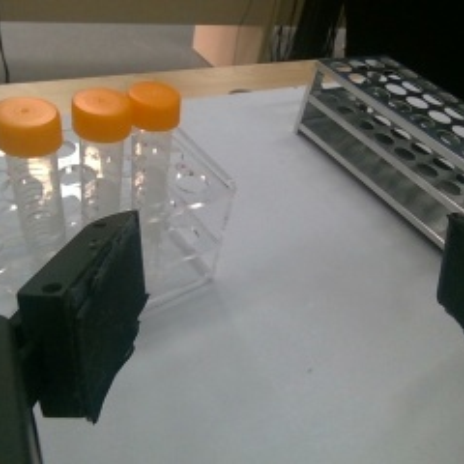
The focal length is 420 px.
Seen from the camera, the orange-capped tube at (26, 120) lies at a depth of 13.1 centimetres.
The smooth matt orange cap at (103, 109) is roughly 2.0 centimetres across.
